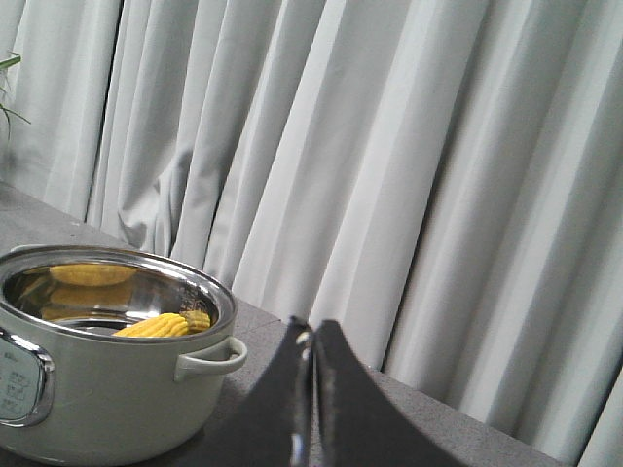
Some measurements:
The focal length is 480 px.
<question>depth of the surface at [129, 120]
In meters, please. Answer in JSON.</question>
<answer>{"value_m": 1.025}</answer>
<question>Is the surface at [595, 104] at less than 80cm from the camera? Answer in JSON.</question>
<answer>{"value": true}</answer>
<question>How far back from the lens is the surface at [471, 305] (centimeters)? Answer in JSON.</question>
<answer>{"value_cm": 73.8}</answer>
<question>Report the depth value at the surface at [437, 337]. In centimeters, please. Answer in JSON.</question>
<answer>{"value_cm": 74.1}</answer>
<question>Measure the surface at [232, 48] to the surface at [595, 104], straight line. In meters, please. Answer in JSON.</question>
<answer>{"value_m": 0.620}</answer>
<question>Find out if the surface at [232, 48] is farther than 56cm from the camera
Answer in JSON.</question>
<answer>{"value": true}</answer>
